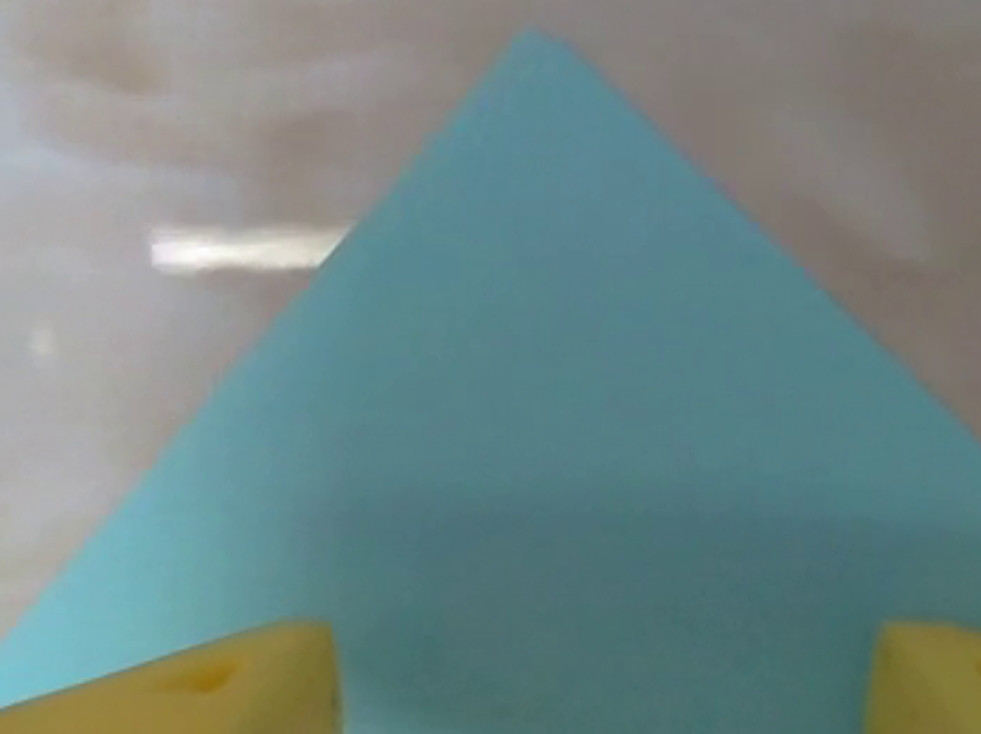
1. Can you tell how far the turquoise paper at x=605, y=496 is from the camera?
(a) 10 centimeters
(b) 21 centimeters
(a)
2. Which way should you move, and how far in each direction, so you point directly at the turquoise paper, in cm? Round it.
Left: 0 centimeters, then up: 1 centimeter
